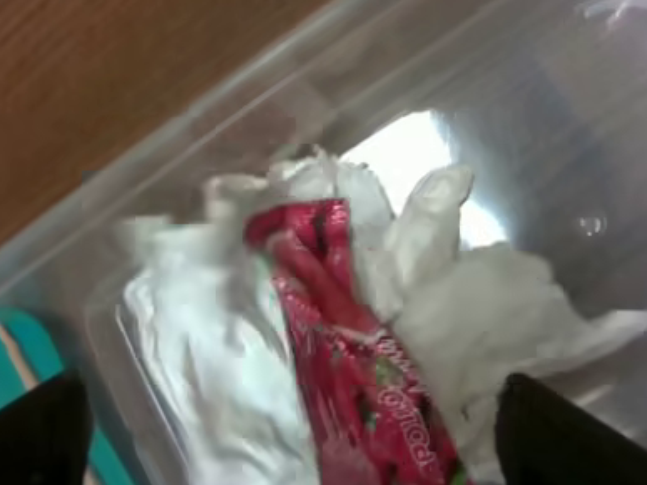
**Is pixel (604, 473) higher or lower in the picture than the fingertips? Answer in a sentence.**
Pixel (604, 473) is lower in the picture.

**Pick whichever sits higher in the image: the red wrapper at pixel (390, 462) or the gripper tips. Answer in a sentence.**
The gripper tips are higher in the image.

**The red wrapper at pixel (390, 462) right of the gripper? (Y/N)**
Y

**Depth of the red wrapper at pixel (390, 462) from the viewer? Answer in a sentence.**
The camera depth at the red wrapper at pixel (390, 462) is 185 millimetres.

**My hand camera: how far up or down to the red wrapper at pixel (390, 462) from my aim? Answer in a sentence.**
The TCP, moving up or down in the tool frame to center on the red wrapper at pixel (390, 462), needs to go 87 millimetres down.

